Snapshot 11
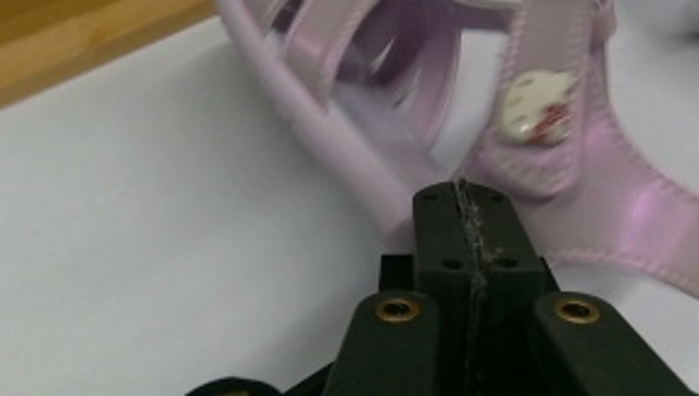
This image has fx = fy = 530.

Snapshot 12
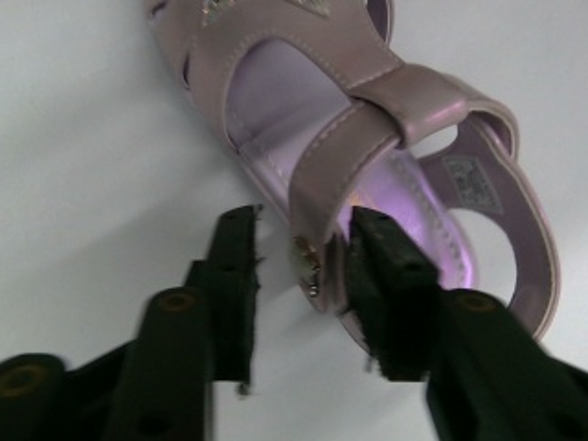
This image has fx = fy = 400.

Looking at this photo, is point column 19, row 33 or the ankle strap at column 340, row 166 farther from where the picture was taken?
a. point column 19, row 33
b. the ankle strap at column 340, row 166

a.

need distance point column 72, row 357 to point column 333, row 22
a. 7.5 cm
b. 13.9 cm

b.

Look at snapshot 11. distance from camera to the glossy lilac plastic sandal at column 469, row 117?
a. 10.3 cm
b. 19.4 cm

b.

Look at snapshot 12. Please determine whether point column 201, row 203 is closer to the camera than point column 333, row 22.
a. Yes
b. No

b.

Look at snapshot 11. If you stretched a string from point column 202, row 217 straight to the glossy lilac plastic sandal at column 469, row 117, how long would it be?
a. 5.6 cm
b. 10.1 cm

b.

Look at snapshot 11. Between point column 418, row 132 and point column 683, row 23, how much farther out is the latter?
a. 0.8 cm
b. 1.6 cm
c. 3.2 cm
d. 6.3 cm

c.

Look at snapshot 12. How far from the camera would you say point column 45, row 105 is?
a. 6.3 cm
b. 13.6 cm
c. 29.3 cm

b.

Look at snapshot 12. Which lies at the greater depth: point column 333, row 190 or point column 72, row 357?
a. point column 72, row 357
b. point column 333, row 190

a.

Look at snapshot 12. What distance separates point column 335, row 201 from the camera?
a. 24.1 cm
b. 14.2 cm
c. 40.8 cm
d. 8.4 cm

d.

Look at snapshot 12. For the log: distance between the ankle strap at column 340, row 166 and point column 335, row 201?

0.7 cm.

